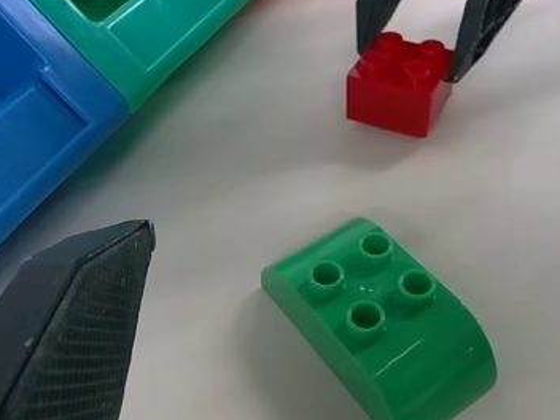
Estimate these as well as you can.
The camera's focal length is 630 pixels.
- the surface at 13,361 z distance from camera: 63 mm
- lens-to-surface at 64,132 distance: 190 mm
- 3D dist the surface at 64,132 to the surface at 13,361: 137 mm
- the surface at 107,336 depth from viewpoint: 82 mm
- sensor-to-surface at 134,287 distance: 94 mm
